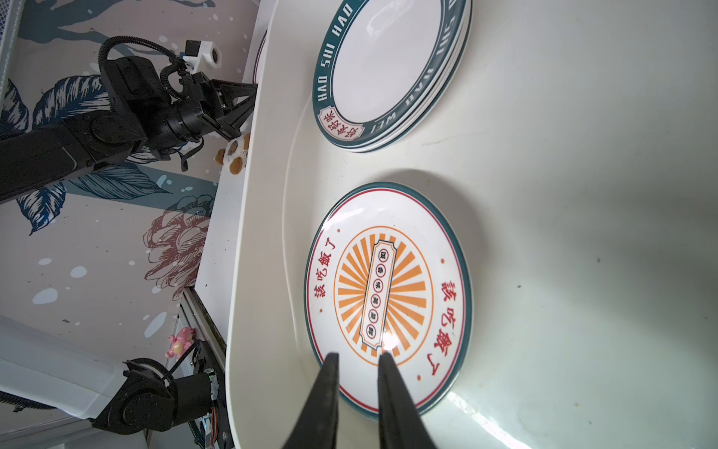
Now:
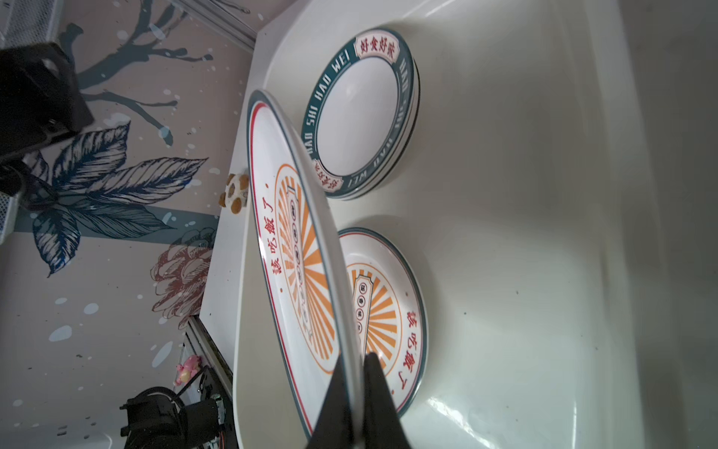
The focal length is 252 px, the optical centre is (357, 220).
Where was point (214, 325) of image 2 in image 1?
[210, 297]
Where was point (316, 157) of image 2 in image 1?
[331, 104]
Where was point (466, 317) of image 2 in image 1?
[522, 291]
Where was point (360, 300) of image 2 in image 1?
[379, 269]
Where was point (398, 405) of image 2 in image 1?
[426, 396]
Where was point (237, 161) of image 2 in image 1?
hidden
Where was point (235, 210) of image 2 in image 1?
[234, 170]
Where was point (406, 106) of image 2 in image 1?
[455, 23]
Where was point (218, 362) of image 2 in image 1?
[212, 336]
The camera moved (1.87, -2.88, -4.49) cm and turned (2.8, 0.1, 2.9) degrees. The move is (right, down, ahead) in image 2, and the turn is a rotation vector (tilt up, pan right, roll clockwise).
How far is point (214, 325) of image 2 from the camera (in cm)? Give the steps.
Same point in image 1: (210, 297)
Lens distortion: small
With the camera's turn undone = (210, 297) rotated by (-2.8, -0.1, -2.9) degrees = (211, 318)
Shift in y = 318 − 325 = -7 px, too small to triangulate
Depth by eye ≈ 57.2 cm
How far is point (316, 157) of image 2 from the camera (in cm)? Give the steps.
Same point in image 1: (331, 104)
Lens distortion: small, but non-square pixels can throw off triangulation
Depth by eye ≈ 33.5 cm
